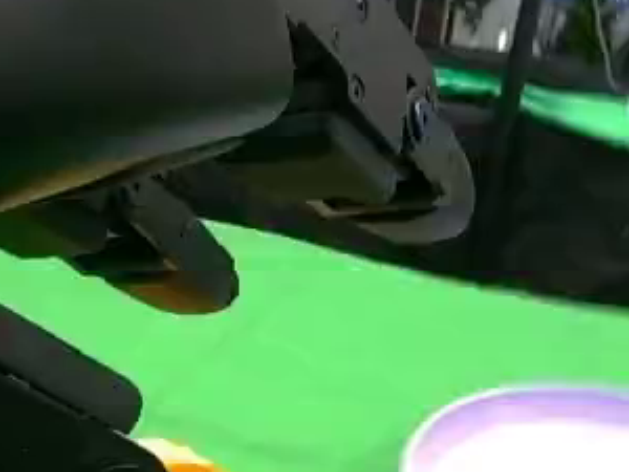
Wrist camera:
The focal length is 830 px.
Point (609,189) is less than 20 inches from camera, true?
No.
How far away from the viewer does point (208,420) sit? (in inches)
13.8
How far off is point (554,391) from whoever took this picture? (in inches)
14.0
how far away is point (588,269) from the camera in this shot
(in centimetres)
99.5
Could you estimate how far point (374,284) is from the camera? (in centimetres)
57.5
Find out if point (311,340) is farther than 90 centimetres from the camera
No.
